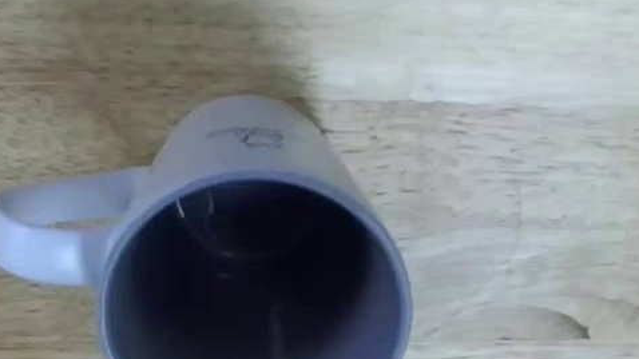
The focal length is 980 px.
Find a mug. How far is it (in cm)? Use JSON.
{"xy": [257, 248], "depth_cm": 38.1}
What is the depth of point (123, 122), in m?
0.365
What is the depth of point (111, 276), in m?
0.254
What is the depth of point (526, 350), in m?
0.426
